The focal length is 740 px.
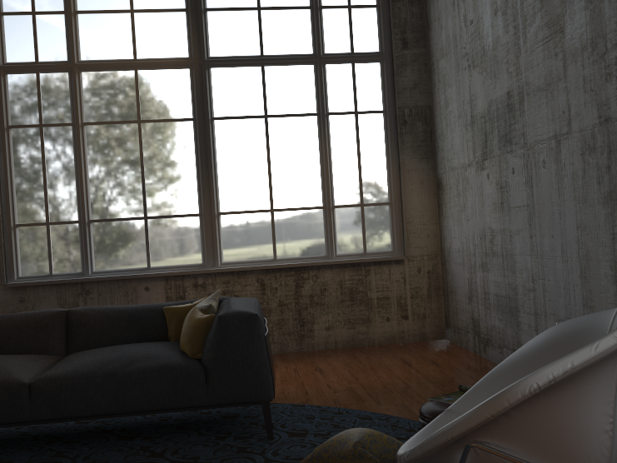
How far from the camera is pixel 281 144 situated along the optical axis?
8172mm

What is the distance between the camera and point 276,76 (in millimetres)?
8174

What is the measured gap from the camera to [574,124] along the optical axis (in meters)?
4.85

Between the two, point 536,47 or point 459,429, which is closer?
point 459,429

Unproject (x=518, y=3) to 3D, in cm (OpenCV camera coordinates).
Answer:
(163, -176, 567)

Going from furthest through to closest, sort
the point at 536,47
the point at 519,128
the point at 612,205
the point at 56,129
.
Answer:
1. the point at 56,129
2. the point at 519,128
3. the point at 536,47
4. the point at 612,205

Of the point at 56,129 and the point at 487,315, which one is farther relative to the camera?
the point at 56,129

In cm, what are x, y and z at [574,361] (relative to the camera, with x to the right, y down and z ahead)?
(66, 32, 181)

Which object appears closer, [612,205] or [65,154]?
[612,205]

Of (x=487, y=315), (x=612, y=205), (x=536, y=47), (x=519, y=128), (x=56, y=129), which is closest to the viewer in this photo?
(x=612, y=205)

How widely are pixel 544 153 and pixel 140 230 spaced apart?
14.7 feet

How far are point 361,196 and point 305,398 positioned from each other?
3.05 m

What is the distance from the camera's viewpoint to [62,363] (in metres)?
4.90

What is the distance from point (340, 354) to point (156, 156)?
2.90m

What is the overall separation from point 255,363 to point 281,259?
3.55 metres

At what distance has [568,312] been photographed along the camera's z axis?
16.8ft

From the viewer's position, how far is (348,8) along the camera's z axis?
27.1ft

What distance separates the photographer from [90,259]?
26.1ft

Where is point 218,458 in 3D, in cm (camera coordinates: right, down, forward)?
(-53, 134, 437)

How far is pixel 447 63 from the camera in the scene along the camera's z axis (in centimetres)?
757

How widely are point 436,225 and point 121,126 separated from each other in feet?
11.8

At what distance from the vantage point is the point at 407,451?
214 cm

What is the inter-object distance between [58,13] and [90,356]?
452cm
